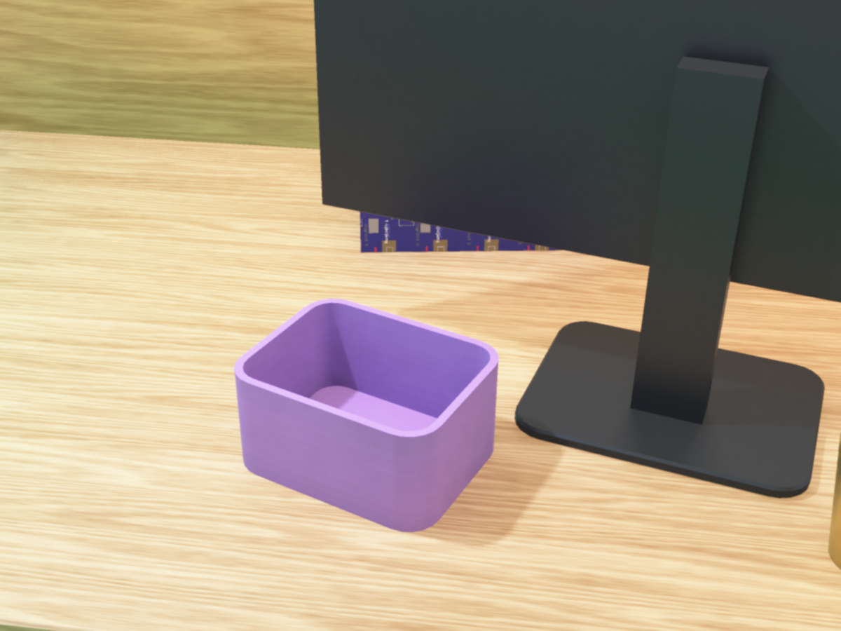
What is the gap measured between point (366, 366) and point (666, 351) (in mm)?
230

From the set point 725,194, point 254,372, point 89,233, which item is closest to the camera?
point 725,194

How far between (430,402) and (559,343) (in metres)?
0.144

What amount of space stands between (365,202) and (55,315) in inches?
12.22

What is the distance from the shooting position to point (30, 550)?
713 mm

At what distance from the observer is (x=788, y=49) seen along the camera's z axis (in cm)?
69.1

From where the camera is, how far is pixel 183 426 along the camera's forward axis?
0.828 m

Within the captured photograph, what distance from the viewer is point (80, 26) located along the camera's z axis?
4.599ft

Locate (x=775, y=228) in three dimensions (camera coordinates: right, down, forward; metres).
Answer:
(0.246, -0.060, 0.751)

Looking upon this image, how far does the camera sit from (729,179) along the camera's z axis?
71.9 centimetres

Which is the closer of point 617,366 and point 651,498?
point 651,498

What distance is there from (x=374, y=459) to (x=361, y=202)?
246mm

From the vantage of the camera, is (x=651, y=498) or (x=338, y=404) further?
(x=338, y=404)

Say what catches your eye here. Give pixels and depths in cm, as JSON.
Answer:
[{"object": "bin", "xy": [377, 388], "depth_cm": 85.2}]

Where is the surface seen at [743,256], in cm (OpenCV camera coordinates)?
(22.9, -4.2, 77.0)

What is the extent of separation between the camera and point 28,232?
3.618 ft

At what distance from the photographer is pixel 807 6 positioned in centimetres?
67.4

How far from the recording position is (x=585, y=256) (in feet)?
3.507
